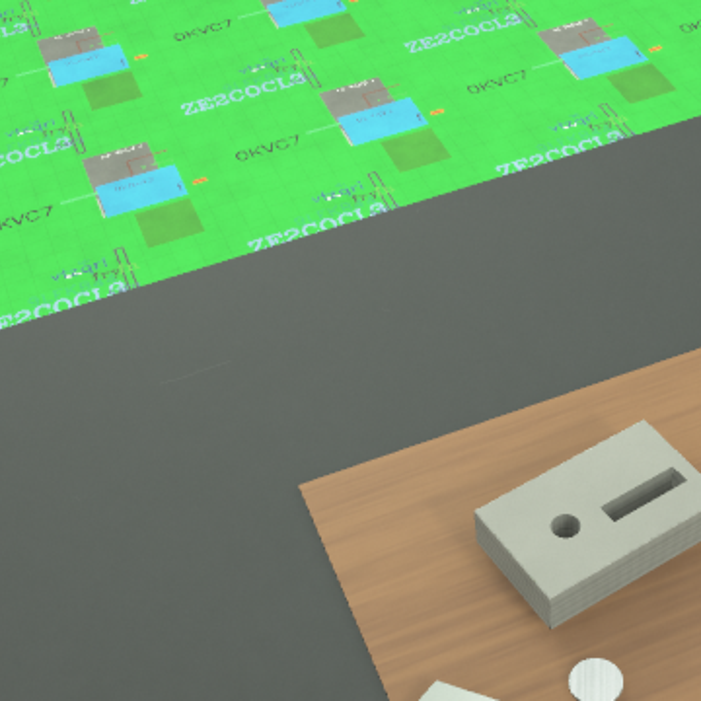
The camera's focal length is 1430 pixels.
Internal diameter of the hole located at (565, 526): 12 mm
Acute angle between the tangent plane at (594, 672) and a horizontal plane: 0°
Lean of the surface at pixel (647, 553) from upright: 1°
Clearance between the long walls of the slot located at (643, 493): 9 mm
